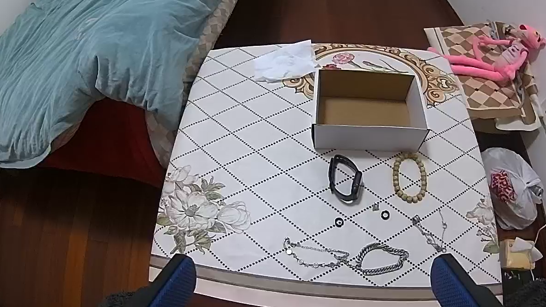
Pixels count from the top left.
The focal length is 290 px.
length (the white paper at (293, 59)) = 0.128 metres.
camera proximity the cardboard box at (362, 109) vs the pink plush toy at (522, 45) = The cardboard box.
